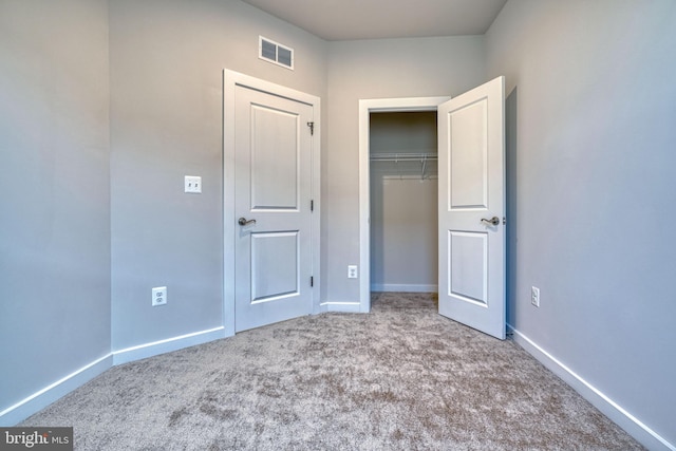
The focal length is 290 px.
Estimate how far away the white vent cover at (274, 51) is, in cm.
243.0
